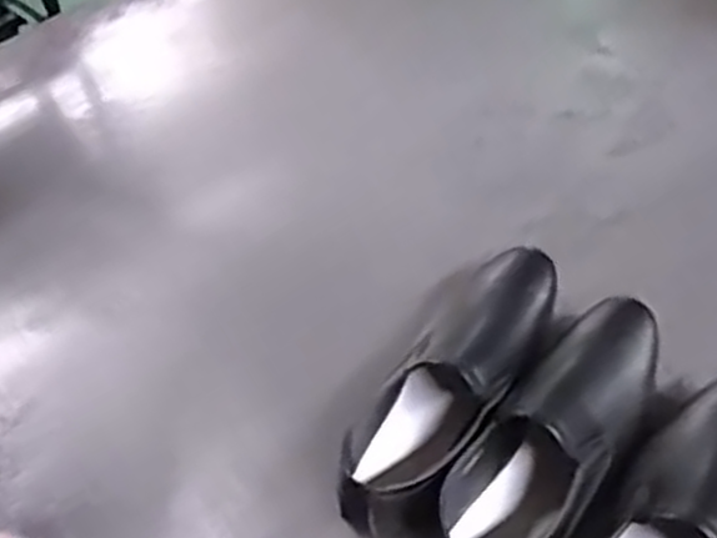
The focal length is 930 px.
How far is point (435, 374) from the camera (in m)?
0.73
